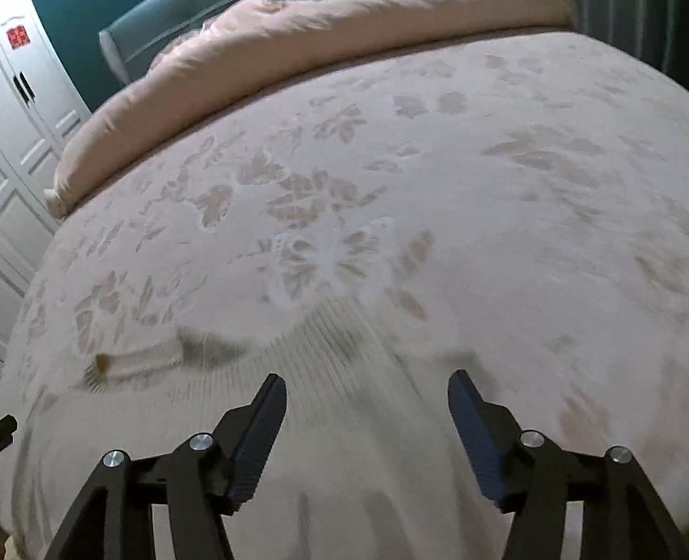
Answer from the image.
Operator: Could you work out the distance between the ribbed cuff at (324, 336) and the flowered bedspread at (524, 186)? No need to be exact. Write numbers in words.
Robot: Twenty-three centimetres.
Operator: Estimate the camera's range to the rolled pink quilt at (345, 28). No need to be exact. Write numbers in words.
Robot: Fifty-eight centimetres.
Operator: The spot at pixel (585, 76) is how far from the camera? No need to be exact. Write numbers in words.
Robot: Thirty-nine centimetres.
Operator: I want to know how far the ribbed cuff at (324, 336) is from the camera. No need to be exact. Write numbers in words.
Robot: Twenty-three centimetres.
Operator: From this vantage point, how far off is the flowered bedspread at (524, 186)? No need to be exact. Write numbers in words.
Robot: Twenty-seven centimetres.
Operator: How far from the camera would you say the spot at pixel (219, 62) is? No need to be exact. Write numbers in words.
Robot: Fifty-eight centimetres.
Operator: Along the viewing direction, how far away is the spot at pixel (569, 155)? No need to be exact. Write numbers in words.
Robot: Twenty-eight centimetres.
